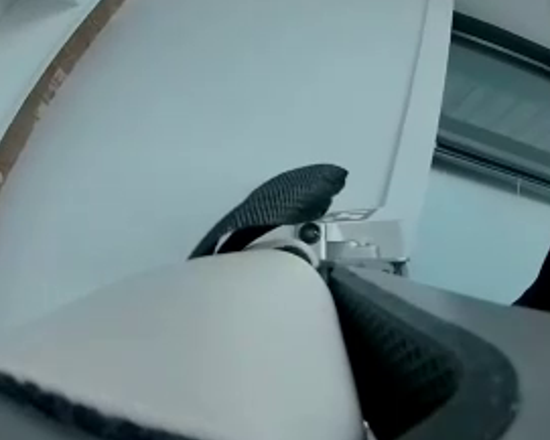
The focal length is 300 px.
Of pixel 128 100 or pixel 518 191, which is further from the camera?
pixel 518 191

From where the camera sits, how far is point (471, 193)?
40.81 inches

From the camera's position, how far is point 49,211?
2.624ft

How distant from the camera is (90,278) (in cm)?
76.5

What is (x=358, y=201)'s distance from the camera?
74.7cm

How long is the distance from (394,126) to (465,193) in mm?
507

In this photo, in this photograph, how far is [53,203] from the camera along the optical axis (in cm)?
80.2

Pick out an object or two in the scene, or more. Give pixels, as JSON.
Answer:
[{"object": "cream padded strap", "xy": [183, 345]}]

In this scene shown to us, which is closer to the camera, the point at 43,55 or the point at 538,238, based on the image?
the point at 43,55

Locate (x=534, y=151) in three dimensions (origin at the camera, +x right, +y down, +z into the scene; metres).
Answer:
(1.046, -0.213, 0.970)

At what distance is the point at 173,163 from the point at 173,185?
60 mm

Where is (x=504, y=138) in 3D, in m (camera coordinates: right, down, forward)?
(0.890, -0.266, 0.972)

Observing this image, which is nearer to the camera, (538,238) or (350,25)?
(350,25)

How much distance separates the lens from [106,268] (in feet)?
2.508

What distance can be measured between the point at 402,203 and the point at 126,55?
94.1cm

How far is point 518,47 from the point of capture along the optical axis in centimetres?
111.6

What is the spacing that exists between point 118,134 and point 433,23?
3.488ft

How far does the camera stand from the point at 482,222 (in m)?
1.025
